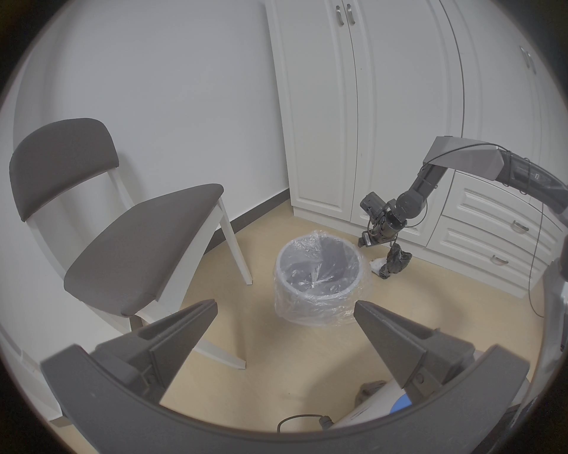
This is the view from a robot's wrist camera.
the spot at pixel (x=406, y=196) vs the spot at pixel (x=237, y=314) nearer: the spot at pixel (x=406, y=196)
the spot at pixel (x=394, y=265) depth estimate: 48.7 cm
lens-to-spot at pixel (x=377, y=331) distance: 6.2 cm
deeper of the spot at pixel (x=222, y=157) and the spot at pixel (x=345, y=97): the spot at pixel (x=222, y=157)
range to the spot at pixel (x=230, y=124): 71.6 cm
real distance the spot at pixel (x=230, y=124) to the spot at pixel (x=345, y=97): 59.3 cm
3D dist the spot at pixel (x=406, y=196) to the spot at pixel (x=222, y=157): 83.1 cm
